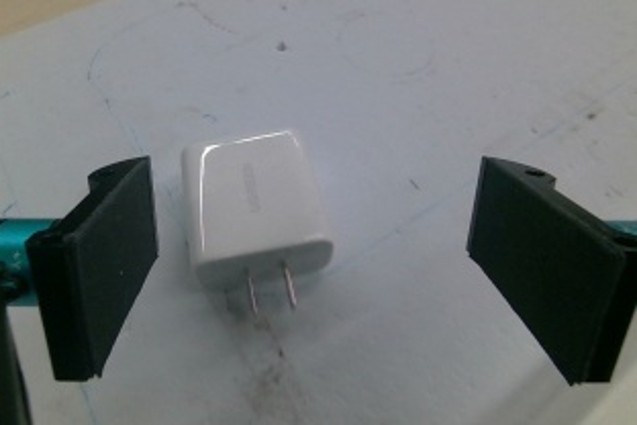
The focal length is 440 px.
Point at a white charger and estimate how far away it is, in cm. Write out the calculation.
Location: (256, 225)
Edge pixels: (244, 138), (265, 278)
Size in the image = √((265 - 244)² + (278 - 138)²) = 142 px
Actual size ≈ 5.1 cm
Distance from the camera = focal length · actual size / size in the image = 440 · 5.1 / 142 = 15.8 cm
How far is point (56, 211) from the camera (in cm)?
18.2
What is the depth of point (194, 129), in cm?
20.4
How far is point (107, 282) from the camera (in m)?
0.080
